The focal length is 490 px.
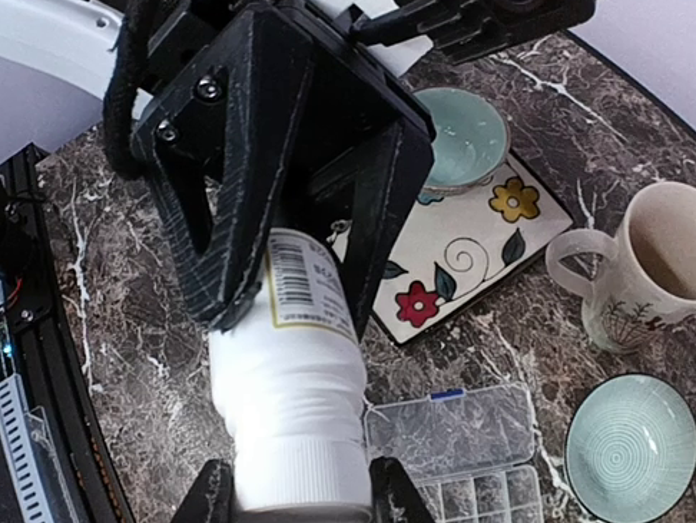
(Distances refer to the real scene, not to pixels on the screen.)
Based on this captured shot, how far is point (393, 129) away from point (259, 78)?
5.2cm

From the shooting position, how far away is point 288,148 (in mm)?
115

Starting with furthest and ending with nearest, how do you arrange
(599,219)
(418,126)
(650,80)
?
(650,80), (599,219), (418,126)

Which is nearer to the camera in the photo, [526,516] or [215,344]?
[215,344]

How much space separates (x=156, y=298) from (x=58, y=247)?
0.171 m

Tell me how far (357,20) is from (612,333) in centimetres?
32.2

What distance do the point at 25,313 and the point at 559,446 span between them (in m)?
0.558

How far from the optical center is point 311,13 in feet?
0.450

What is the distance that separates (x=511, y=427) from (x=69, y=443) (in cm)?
41.2

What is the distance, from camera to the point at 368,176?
147mm

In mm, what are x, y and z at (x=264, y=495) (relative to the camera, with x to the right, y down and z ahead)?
(-13, 40, 76)

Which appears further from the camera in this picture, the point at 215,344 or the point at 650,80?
the point at 650,80

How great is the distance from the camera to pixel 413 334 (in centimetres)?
40.4

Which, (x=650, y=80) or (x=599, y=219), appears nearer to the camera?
(x=599, y=219)

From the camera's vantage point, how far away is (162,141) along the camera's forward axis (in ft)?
0.446

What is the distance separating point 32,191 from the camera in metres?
0.571

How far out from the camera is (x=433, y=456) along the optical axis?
373mm

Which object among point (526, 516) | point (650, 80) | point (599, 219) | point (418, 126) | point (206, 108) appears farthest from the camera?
point (650, 80)

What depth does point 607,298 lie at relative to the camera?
0.331 meters

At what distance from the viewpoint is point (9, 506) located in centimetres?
37.8

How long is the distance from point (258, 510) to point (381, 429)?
12.99 inches

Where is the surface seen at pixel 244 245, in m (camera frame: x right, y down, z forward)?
(-0.022, -0.003, 0.103)

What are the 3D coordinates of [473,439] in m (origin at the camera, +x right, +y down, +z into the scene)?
(0.103, 0.144, 0.374)
